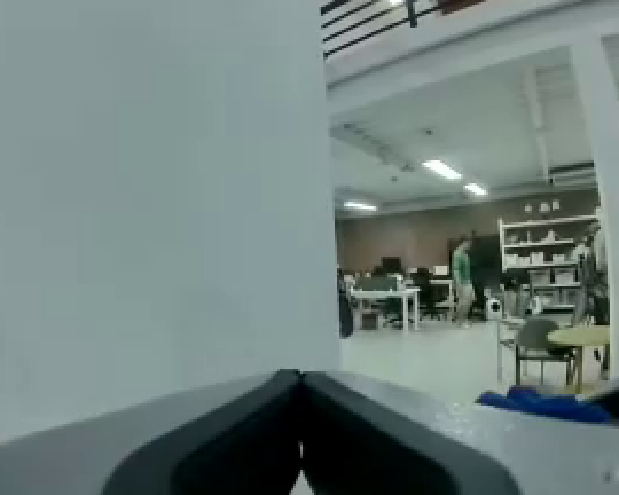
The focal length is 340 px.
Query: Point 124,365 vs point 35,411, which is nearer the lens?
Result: Point 35,411
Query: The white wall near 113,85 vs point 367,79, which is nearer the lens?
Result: The white wall near 113,85
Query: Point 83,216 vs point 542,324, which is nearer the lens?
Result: Point 83,216
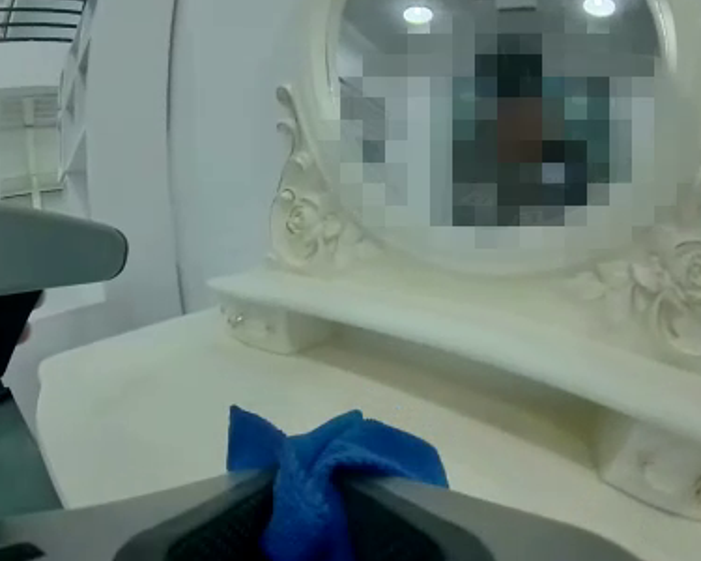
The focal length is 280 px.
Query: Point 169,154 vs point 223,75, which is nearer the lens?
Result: Point 223,75
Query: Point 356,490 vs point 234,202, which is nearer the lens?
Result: Point 356,490
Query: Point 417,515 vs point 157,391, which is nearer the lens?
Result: Point 417,515
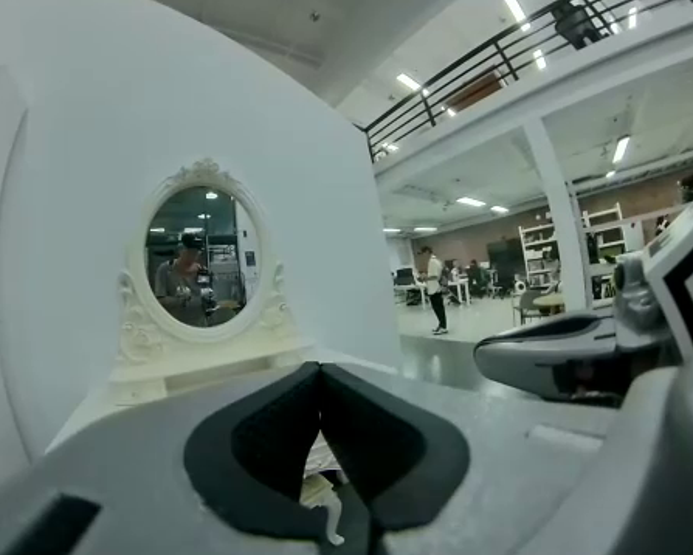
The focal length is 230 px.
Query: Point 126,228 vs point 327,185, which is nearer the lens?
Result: Point 126,228
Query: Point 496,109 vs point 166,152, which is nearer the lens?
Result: Point 166,152
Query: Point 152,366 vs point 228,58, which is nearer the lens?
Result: Point 152,366
